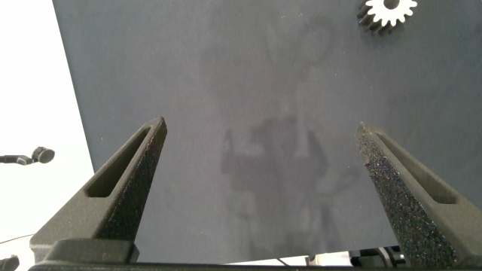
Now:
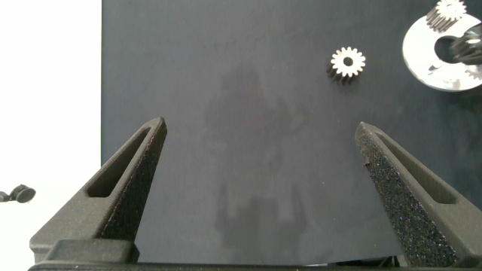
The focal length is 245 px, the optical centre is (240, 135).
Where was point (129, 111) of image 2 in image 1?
[107, 93]
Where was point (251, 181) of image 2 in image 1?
[261, 169]
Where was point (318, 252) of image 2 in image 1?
[340, 241]
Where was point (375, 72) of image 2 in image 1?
[430, 14]
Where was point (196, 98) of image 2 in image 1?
[185, 70]
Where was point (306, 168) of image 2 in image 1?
[328, 151]
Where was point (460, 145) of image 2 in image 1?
out of view
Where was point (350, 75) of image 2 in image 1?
[393, 24]
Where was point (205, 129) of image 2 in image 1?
[201, 109]
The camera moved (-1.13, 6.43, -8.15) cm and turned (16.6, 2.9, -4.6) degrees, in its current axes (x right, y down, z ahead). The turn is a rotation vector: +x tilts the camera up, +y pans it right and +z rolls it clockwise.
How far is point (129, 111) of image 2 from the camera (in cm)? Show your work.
Same point in image 1: (107, 93)
Lens distortion: small
Corrected for the turn = (107, 93) rotated by (-16.6, -2.9, 4.6) degrees = (93, 153)
Shift in y = 153 - 111 = 42 px
Pixels from centre = 153 - 135 = 18 px
Depth = (focal length × move down - pixels from centre × move ahead) / shift = (245 × 6.43 - 18 × (-8.15)) / 42 = (1575.35 - (-146.7)) / 42 = 1722.05 / 42 = 41.0 cm
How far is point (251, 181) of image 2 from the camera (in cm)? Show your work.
Same point in image 1: (261, 169)
Lens distortion: small
Corrected for the turn = (261, 169) rotated by (-16.6, -2.9, 4.6) degrees = (244, 248)
Shift in y = 248 - 181 = 67 px
Pixels from centre = 248 - 135 = 113 px
Depth = (focal length × move down - pixels from centre × move ahead) / shift = (245 × 6.43 - 113 × (-8.15)) / 67 = (1575.35 - (-920.95)) / 67 = 2496.3 / 67 = 37.3 cm
